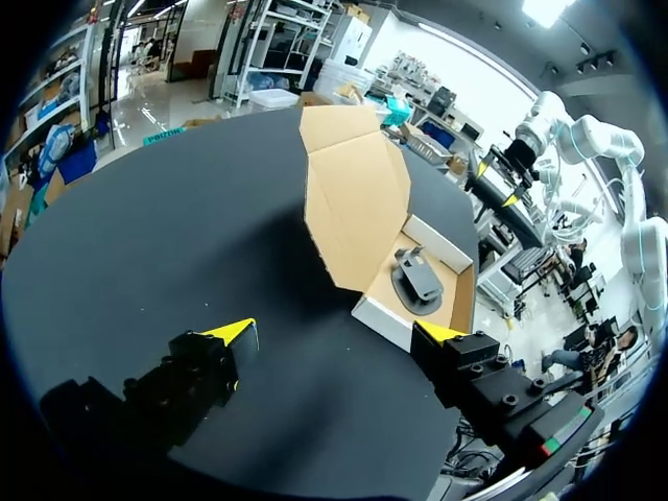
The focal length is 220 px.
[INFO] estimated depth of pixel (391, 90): 355.7 centimeters
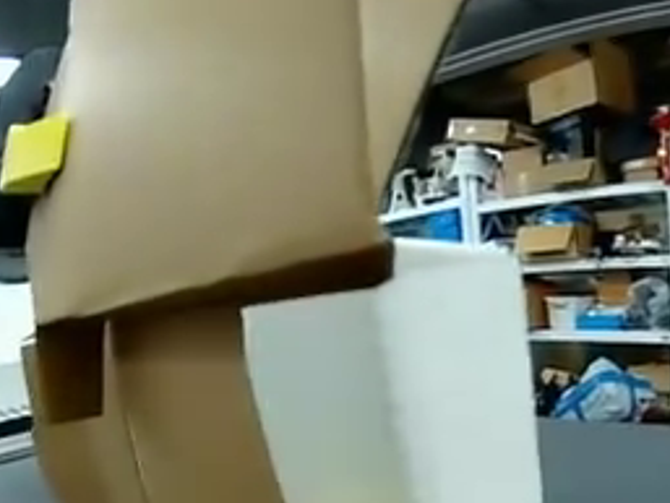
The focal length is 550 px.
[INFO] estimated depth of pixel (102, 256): 14.8 centimeters
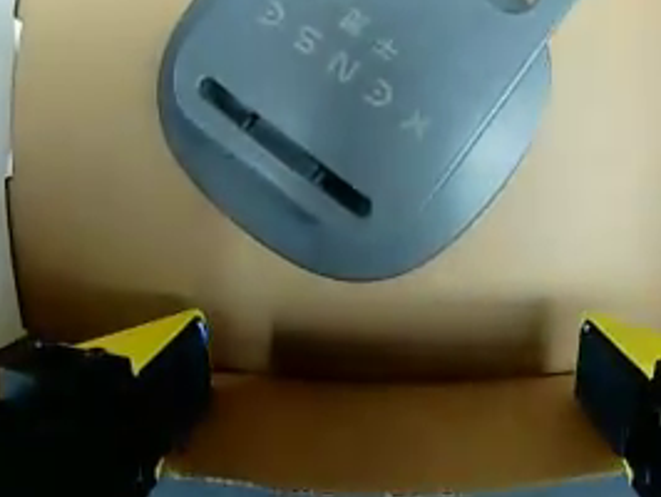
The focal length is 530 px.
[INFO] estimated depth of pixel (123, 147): 11.8 centimeters
